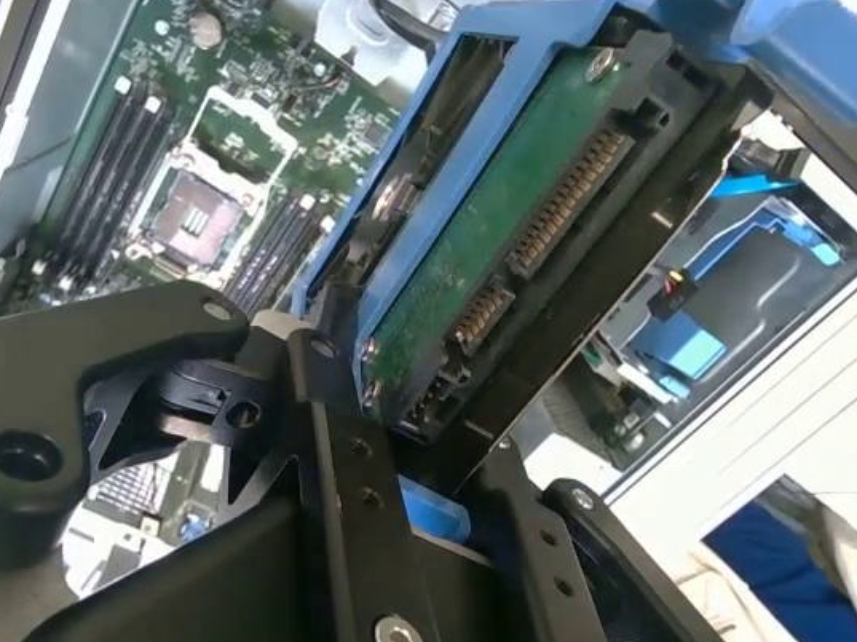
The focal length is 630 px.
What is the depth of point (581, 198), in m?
0.092
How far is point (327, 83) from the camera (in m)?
0.412
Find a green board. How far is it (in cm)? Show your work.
Location: (556, 123)
Edges: (378, 381), (586, 78)
Size in pixels = √((586 − 378)² + (381 − 78)²) = 368 px
True size ≈ 6.1 cm
Distance = focal length × true size / size in pixels = 630 × 6.1 / 368 = 10.4 cm
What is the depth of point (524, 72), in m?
0.111
